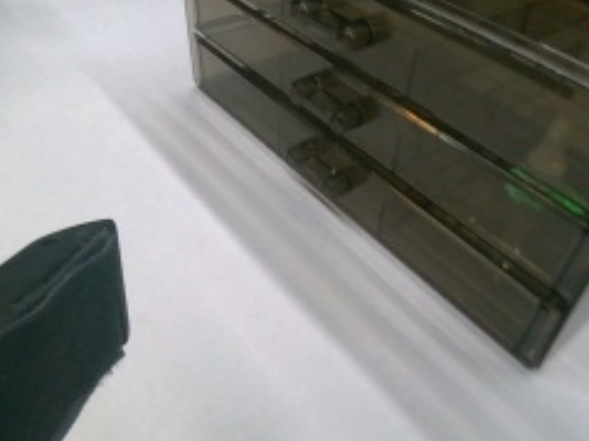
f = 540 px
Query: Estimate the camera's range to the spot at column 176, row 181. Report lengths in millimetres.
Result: 257mm.
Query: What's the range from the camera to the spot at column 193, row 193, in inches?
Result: Estimated at 9.9in.
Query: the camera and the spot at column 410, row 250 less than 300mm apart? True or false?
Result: True
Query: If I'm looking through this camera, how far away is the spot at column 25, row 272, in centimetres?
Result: Around 7.4cm.
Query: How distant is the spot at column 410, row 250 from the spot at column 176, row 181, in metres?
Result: 0.115m
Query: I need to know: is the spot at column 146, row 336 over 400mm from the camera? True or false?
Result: False
